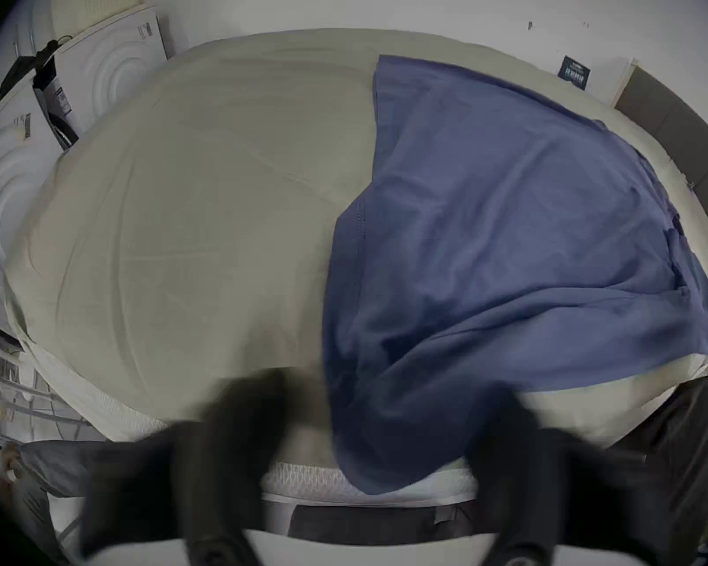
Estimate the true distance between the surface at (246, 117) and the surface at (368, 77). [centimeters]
Roughly 19.1 centimeters.

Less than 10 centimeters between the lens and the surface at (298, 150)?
No.

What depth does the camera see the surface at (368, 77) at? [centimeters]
It's 28.9 centimeters away.

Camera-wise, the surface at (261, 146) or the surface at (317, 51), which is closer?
The surface at (261, 146).

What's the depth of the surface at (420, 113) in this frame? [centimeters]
Approximately 22.8 centimeters.

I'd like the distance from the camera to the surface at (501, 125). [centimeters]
22.4 centimeters from the camera.

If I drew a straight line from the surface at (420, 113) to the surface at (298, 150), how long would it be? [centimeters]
About 14.3 centimeters.

